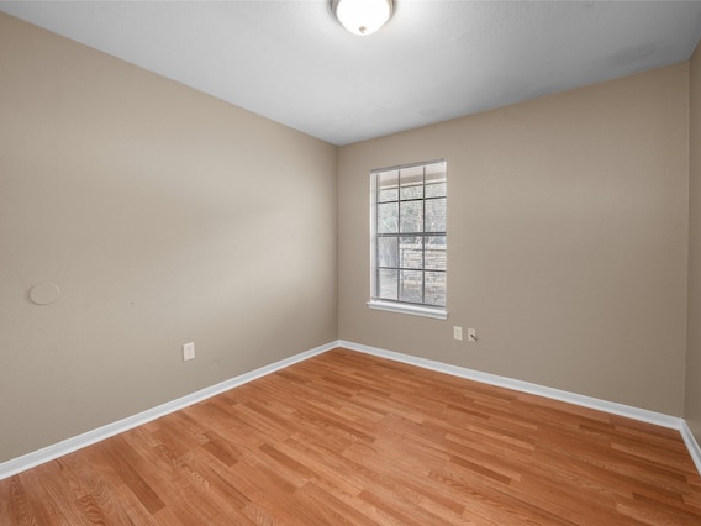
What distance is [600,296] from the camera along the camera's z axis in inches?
94.9

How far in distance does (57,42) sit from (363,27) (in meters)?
1.80

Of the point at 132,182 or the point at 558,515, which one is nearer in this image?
the point at 558,515

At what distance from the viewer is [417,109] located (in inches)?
113

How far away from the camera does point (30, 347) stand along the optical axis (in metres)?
1.86

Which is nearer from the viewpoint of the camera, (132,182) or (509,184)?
(132,182)

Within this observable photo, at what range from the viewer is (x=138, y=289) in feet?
7.51

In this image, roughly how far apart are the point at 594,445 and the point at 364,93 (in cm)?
292

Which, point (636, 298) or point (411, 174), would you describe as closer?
point (636, 298)

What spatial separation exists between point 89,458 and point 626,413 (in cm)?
356

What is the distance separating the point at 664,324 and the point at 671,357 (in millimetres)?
228

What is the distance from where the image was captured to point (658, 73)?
7.14 ft

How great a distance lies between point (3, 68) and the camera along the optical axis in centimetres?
175

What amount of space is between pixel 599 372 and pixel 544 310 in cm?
56

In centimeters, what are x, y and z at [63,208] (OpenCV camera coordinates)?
(-172, -33, 196)

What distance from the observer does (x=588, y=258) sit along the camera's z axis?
8.04 feet

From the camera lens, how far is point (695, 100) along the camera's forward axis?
199cm

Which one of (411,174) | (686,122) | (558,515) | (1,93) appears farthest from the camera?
(411,174)

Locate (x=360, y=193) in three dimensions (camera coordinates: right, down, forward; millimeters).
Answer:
(126, -816, 3786)

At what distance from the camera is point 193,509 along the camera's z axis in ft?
5.07

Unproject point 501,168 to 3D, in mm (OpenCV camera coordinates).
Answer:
(1325, -827, 2822)

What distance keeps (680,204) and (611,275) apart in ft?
1.98

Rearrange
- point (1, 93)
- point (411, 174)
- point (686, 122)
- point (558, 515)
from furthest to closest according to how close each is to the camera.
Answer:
point (411, 174), point (686, 122), point (1, 93), point (558, 515)
